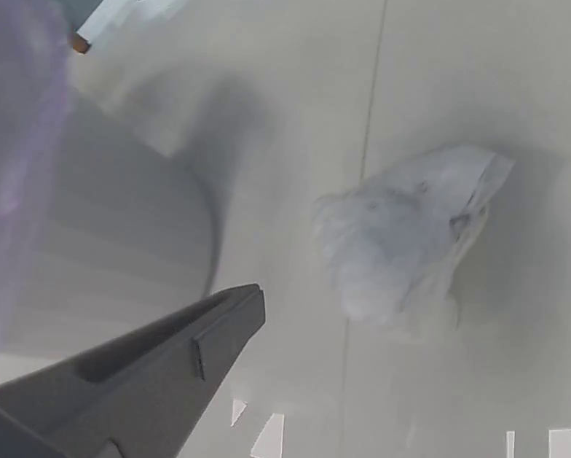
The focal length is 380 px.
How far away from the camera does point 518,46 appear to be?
9.26 inches

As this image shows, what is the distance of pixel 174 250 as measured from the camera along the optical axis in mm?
301

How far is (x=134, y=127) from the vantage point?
47.5cm

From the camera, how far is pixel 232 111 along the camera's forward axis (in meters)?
0.385

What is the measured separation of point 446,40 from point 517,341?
0.245 m

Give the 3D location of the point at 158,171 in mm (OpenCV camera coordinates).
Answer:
(-101, -41, 309)

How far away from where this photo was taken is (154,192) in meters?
0.291

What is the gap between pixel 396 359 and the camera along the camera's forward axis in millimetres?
242

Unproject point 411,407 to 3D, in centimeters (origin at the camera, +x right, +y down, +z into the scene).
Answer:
(6.9, 11.5, 23.0)

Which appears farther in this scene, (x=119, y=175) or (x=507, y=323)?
(x=119, y=175)

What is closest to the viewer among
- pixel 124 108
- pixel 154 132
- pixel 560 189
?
pixel 560 189

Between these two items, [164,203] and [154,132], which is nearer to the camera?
[164,203]

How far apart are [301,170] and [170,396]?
256 mm

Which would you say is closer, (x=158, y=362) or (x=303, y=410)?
(x=158, y=362)

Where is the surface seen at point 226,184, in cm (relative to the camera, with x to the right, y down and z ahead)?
(-5.4, -3.8, 35.9)

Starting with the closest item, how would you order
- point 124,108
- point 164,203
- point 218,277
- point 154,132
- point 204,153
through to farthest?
point 164,203 → point 218,277 → point 204,153 → point 154,132 → point 124,108

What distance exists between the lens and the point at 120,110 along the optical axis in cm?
50.9

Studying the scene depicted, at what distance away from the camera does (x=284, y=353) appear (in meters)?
0.287

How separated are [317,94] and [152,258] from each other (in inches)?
7.53

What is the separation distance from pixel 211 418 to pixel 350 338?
135 millimetres

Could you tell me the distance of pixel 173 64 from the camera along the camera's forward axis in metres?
0.477

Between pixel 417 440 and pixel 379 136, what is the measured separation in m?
0.215

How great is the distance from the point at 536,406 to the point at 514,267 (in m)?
0.086
